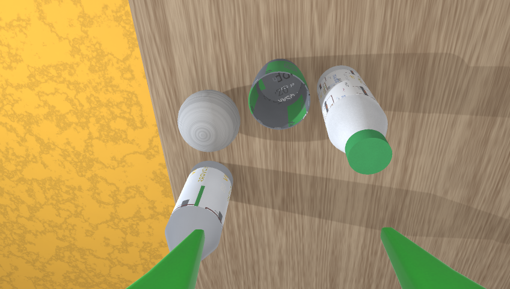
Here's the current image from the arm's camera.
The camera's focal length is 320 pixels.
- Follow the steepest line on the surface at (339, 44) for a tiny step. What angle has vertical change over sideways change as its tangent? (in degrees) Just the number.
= 0
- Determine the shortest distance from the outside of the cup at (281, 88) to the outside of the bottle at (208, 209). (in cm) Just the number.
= 10.4
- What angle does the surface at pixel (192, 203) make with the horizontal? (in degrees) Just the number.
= 90
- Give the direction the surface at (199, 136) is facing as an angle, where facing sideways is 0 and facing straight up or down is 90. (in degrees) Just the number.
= 83
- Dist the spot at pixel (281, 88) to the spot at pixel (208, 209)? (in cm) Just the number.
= 15.2
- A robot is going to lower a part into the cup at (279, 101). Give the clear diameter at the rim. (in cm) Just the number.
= 5.5
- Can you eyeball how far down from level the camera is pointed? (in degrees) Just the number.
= 61
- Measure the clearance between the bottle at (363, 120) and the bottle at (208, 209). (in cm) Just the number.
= 14.6
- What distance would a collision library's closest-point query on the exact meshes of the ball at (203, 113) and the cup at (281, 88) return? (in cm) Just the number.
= 2.2
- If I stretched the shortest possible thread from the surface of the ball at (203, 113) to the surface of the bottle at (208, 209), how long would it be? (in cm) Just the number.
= 3.9
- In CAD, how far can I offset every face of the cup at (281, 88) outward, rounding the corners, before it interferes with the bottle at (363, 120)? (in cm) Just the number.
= 1.2
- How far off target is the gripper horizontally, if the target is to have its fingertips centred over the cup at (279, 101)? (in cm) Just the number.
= 1.8
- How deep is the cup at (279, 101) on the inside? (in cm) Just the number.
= 6.0
